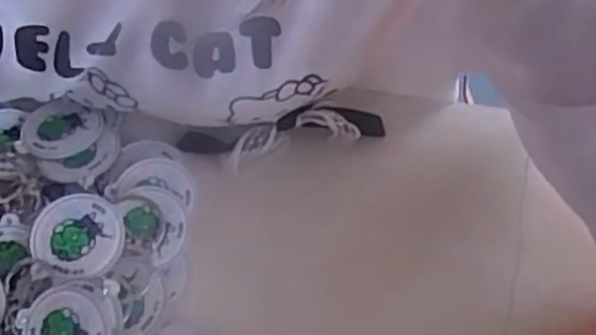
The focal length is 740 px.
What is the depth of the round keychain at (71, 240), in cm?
28.0
